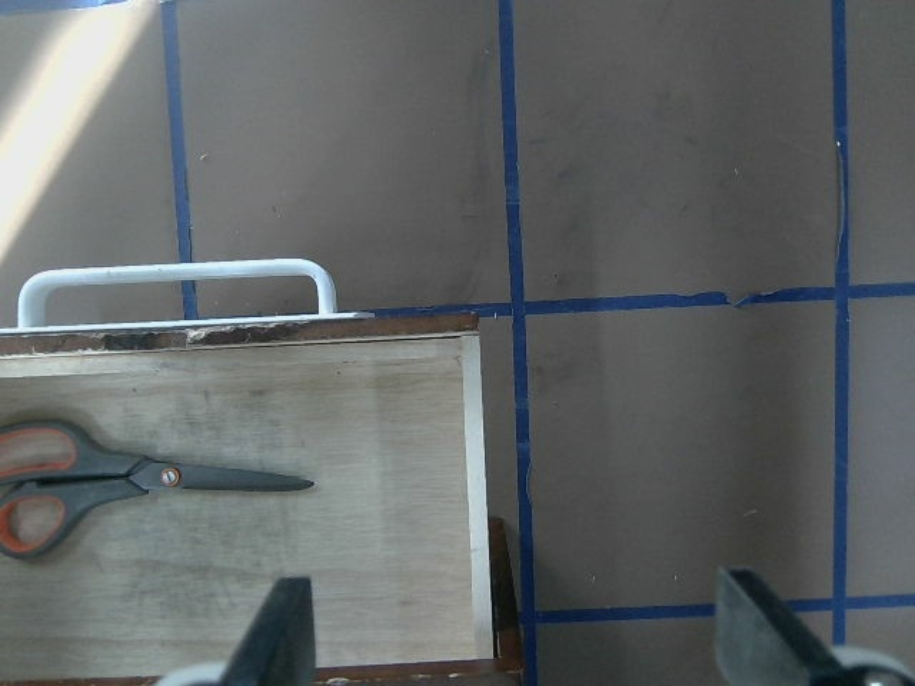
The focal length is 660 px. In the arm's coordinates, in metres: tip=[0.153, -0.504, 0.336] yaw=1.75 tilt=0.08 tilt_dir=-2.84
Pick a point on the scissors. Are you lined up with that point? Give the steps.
Scissors: pixel (65, 475)
Spot straight below the gripper: (490, 449)
Offset right in the picture: about -0.242 m
Offset up in the picture: about -0.016 m
Picture right, in the arm's axes = (cos(yaw), sin(yaw)) = (cos(1.75), sin(1.75)) = (-0.178, 0.984)
Picture up, in the arm's axes = (-sin(yaw), cos(yaw)) = (-0.984, -0.178)
Move = offset right * picture right + offset up * picture up = -0.242 * (-0.178, 0.984) + (-0.016) * (-0.984, -0.178) = (0.059, -0.235) m
Target = tip + move = (0.153, -0.504) + (0.059, -0.235) = (0.212, -0.739) m
Distance to move = sqrt(0.059^2 + (-0.235)^2) = 0.242 m
Lined up (within 0.02 m)? 0.242 >= 0.02, so no
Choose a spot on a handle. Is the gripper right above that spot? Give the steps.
Handle: pixel (43, 285)
Spot straight below the gripper: (490, 449)
Offset right in the picture: about -0.233 m
Offset up in the picture: about 0.090 m
Picture right, in the arm's axes = (cos(yaw), sin(yaw)) = (cos(1.75), sin(1.75)) = (-0.178, 0.984)
Picture up, in the arm's axes = (-sin(yaw), cos(yaw)) = (-0.984, -0.178)
Move = offset right * picture right + offset up * picture up = -0.233 * (-0.178, 0.984) + 0.090 * (-0.984, -0.178) = (-0.047, -0.245) m
Target = tip + move = (0.153, -0.504) + (-0.047, -0.245) = (0.106, -0.749) m
Distance to move = sqrt((-0.047)^2 + (-0.245)^2) = 0.249 m
Lined up (within 0.02 m)? 0.249 >= 0.02, so no
